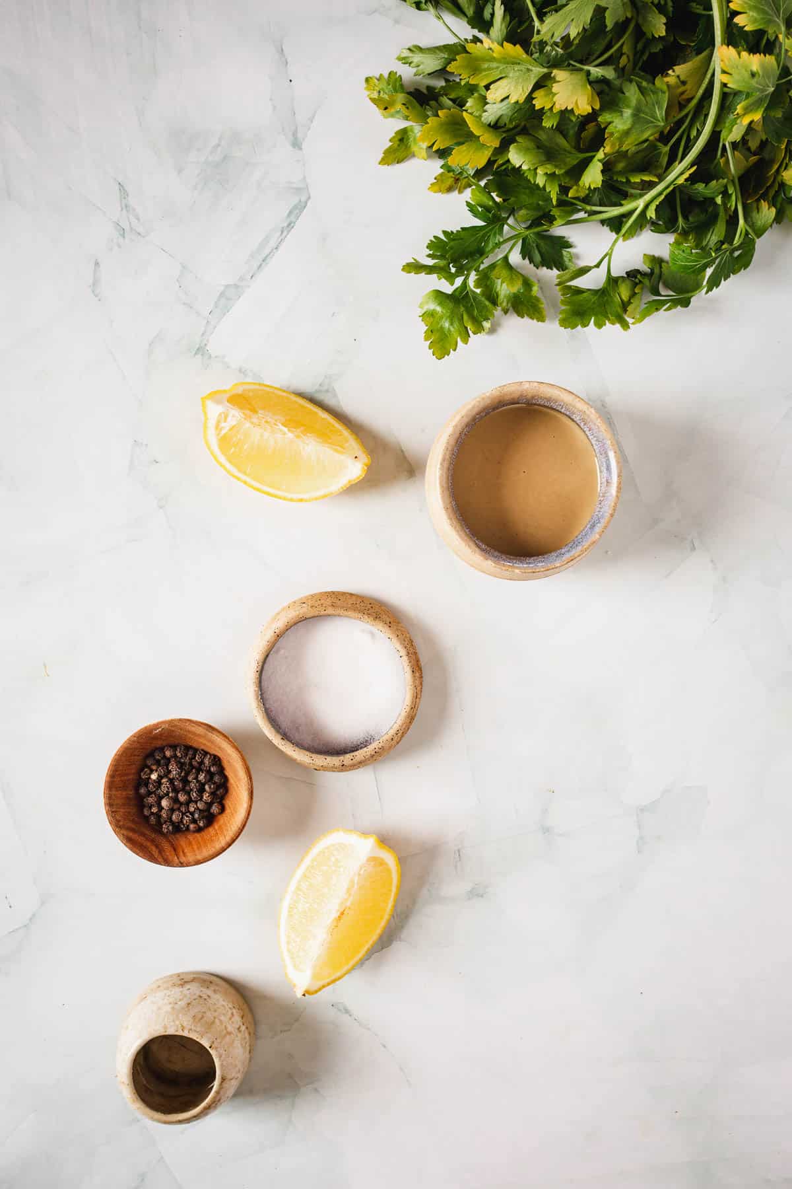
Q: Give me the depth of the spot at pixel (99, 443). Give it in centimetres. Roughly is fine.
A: 45
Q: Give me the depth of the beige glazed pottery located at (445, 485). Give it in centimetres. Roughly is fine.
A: 41
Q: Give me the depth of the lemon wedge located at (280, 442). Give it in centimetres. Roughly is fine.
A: 43
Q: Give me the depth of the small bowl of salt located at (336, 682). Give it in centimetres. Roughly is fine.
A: 44
